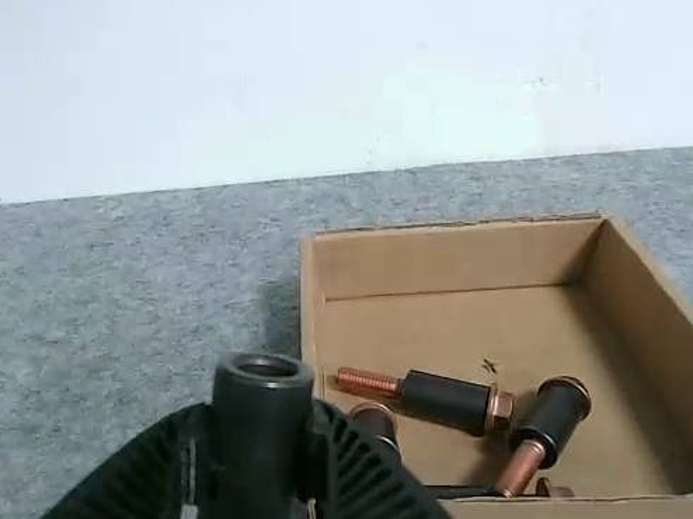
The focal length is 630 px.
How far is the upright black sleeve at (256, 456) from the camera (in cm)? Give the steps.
Physical size ≈ 2.0 cm
Edge pixels: (196, 446), (300, 465)
Size in pixels = sqrt((300 - 196)^2 + (465 - 446)^2) = 106 px
Distance from the camera = focal length * physical size / size in pixels = 630 * 2.0 / 106 = 11.9 cm
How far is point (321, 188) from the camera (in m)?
0.44
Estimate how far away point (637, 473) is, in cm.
23.7
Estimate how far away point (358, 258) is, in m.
0.32
